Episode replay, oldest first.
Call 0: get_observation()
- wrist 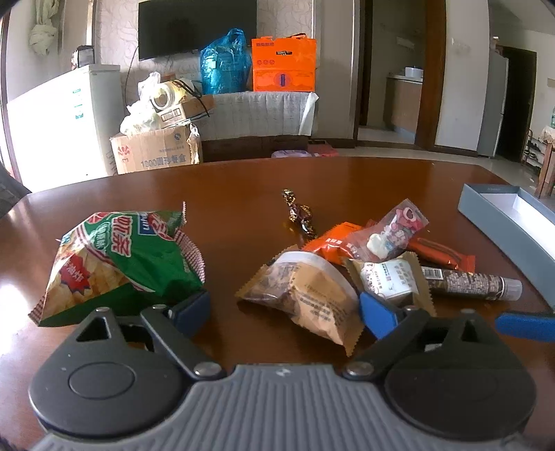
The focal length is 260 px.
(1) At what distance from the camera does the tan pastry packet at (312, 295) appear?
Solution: The tan pastry packet at (312, 295) sits about 0.15 meters away.
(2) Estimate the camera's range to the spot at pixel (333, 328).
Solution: The spot at pixel (333, 328) sits about 0.14 meters away.
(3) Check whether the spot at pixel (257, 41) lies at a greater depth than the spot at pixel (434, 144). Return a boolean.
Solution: false
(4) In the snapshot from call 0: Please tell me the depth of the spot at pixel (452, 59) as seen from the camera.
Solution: 1.88 meters from the camera.
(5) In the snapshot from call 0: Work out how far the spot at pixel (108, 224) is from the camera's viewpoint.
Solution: Roughly 0.16 meters from the viewpoint.
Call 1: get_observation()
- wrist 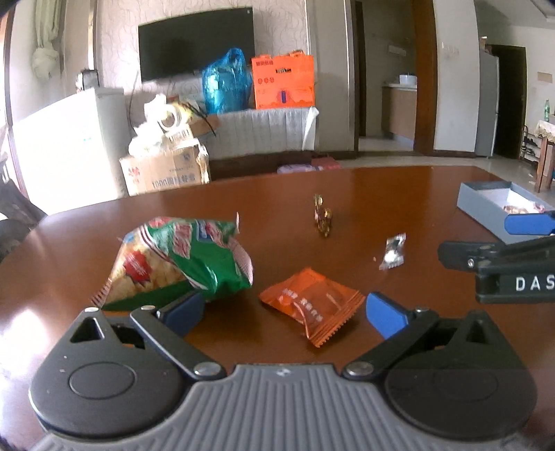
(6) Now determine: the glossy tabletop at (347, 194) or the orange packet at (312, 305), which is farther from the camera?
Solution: I'd go with the glossy tabletop.
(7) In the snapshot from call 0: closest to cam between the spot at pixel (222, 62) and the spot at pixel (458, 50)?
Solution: The spot at pixel (222, 62), I think.
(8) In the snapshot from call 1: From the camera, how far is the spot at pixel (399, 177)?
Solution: It's roughly 0.51 meters from the lens.
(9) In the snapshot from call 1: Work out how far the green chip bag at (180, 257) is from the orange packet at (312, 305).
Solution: ~0.12 meters
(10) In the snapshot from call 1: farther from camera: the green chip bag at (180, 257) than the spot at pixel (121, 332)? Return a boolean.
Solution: true
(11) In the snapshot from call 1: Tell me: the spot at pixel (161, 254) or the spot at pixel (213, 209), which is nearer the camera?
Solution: Looks like the spot at pixel (161, 254).
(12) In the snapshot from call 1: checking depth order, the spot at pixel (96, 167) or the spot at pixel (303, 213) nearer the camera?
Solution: It's the spot at pixel (303, 213).
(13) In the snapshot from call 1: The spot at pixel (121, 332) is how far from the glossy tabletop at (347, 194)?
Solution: I'd say 0.41 meters.
